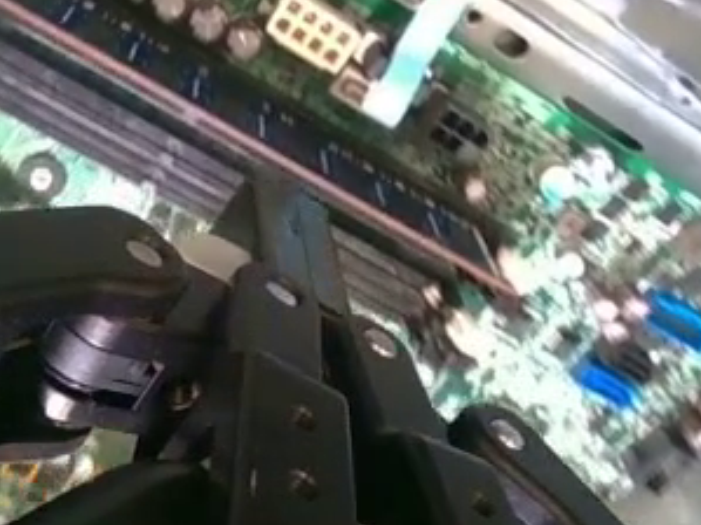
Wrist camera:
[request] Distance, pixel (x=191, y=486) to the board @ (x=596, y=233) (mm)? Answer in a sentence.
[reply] Measured point to point, pixel (x=191, y=486) and the board @ (x=596, y=233) are 178 millimeters apart.
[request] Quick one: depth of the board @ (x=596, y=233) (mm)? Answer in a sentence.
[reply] The distance between the lens and the board @ (x=596, y=233) is 243 millimeters.
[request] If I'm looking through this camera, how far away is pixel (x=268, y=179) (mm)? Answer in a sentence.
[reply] The scene depth at pixel (x=268, y=179) is 158 millimeters.
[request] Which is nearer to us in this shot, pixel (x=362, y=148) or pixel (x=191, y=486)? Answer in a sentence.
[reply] In this photo, of pixel (x=362, y=148) and pixel (x=191, y=486), the one closer to the camera is pixel (x=191, y=486).
